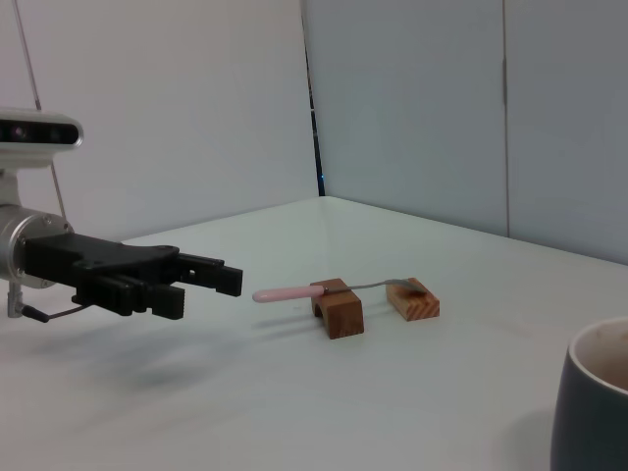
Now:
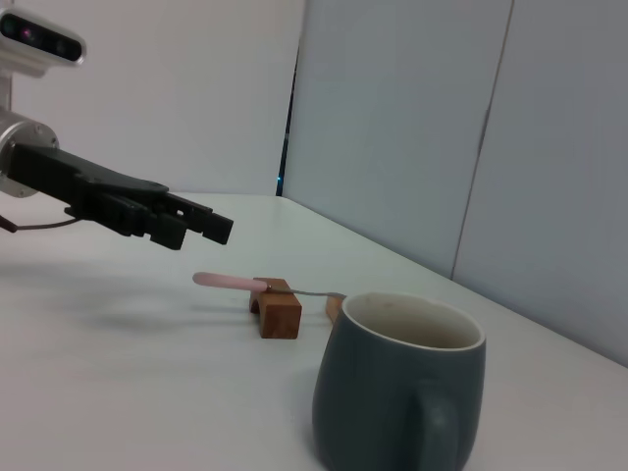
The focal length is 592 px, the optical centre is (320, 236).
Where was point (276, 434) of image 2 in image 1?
[361, 430]
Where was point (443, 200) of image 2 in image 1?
[481, 161]
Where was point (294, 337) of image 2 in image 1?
[361, 331]
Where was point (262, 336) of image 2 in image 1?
[330, 337]
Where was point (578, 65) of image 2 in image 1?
out of view
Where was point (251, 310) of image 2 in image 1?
[315, 314]
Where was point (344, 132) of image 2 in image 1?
[368, 118]
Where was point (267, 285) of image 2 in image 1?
[323, 288]
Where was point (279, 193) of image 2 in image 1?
[321, 192]
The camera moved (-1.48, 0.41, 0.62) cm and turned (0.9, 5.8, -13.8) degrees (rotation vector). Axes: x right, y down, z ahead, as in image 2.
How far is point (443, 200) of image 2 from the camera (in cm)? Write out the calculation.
Match in image 1: (481, 161)
Lens distortion: small
Without the rotation = (481, 161) rotated by (-0.9, -5.8, 13.8) degrees = (430, 204)
Disparity in x = 430 - 443 = -13 px
Pixels from centre = 430 - 320 = 110 px
Depth = (focal length * move right - pixels from centre * move ahead) / disparity = (592 * (-1.48) - 110 * 0.62) / (-13) = (-876.16 - 68.2) / (-13) = -944.36 / (-13) = 72.6 cm
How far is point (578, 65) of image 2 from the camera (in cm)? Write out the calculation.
Match in image 1: out of view, so can't triangulate
Estimated depth ~ 56.9 cm
